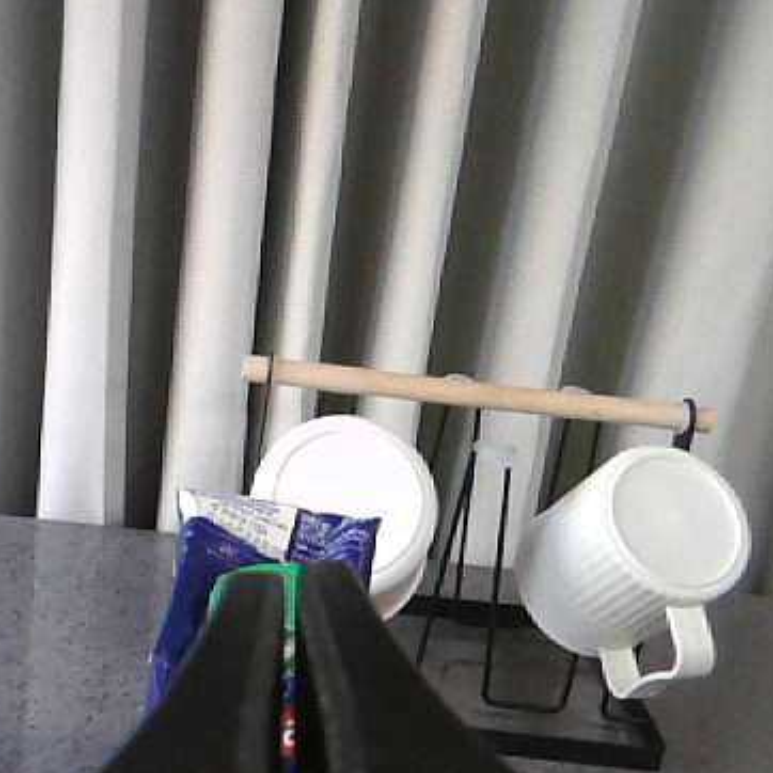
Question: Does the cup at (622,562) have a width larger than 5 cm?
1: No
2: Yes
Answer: 2

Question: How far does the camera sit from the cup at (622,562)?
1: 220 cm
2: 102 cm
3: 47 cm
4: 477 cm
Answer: 3

